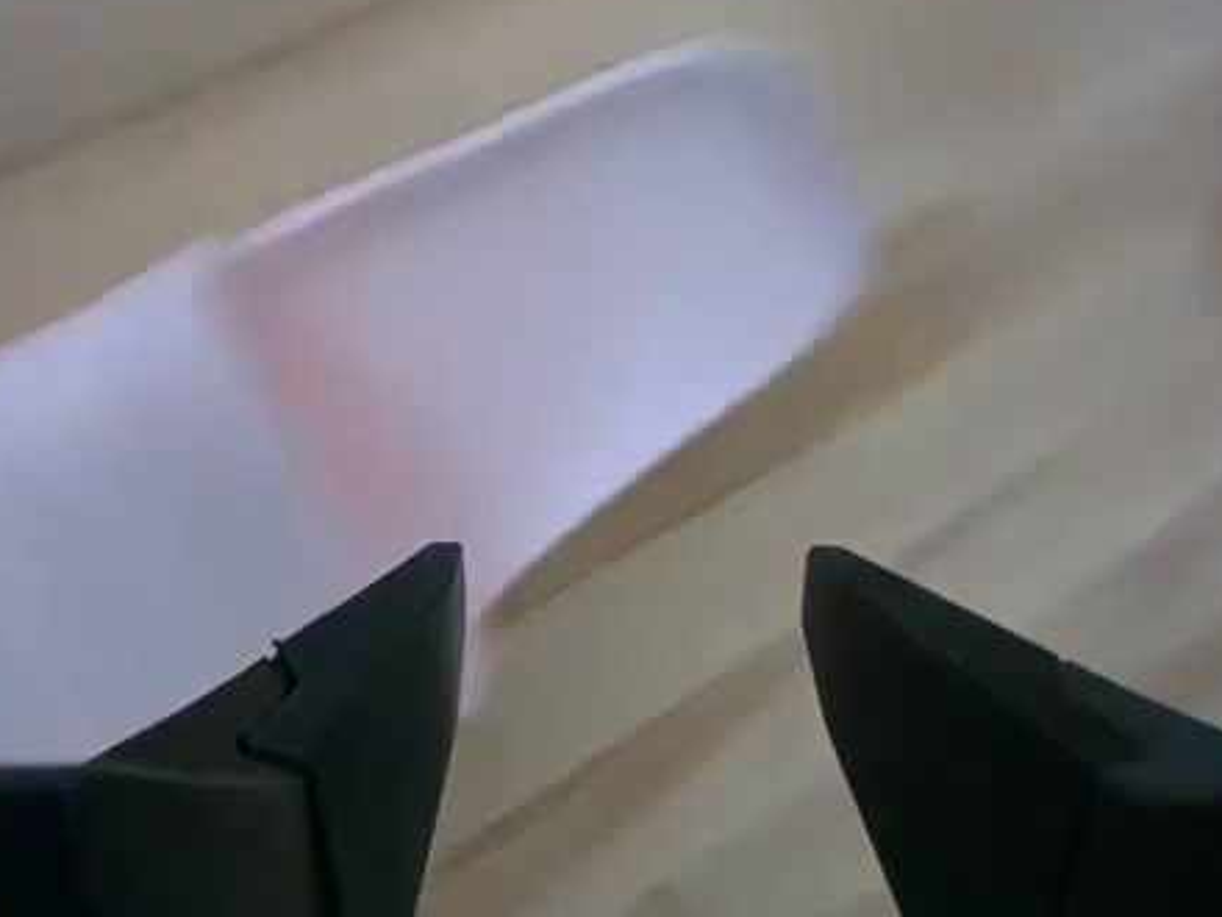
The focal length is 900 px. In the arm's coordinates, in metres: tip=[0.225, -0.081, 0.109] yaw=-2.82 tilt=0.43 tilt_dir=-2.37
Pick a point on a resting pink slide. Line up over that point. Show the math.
Resting pink slide: at (395, 373)
Where the gripper would land: (447, 454)
Gap right in the image: about -0.010 m
Gap up in the image: about 0.017 m
Image right, in the arm's axes = (cos(yaw), sin(yaw)) = (cos(-2.82), sin(-2.82)) = (-0.949, -0.316)
Image up, in the arm's axes = (-sin(yaw), cos(yaw)) = (0.316, -0.949)
Move = gap right * image right + gap up * image up = -0.010 * (-0.949, -0.316) + 0.017 * (0.316, -0.949) = (0.015, -0.013) m
New position = tip + move = (0.225, -0.081) + (0.015, -0.013) = (0.240, -0.094) m
Length of the move = sqrt(0.015^2 + (-0.013)^2) = 0.01985 m
Lined up to begin with (within 0.02 m)? 0.01985 < 0.02, so yes
